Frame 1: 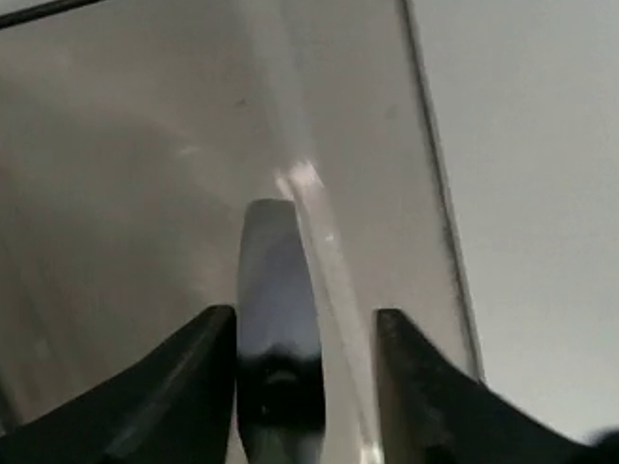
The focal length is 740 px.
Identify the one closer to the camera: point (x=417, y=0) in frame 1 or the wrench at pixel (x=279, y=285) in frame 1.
the wrench at pixel (x=279, y=285) in frame 1
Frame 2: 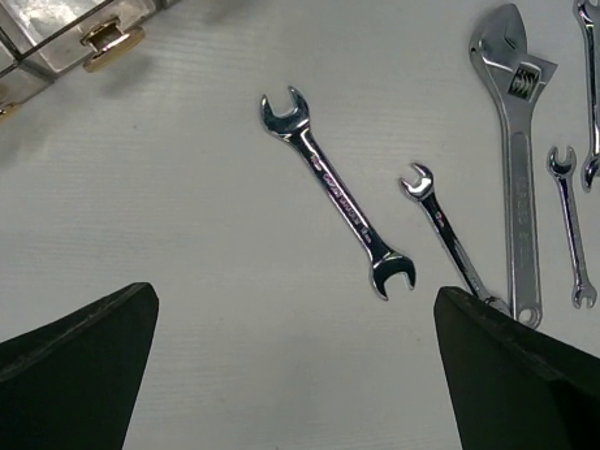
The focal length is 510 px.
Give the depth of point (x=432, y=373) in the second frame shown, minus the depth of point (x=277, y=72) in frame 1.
20.4 centimetres
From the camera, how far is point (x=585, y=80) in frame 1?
23.8 centimetres
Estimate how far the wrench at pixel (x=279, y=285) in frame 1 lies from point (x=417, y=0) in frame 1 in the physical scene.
10.9 centimetres
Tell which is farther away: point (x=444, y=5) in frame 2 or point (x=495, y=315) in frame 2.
point (x=444, y=5) in frame 2
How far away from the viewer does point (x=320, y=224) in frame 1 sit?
19.6 centimetres
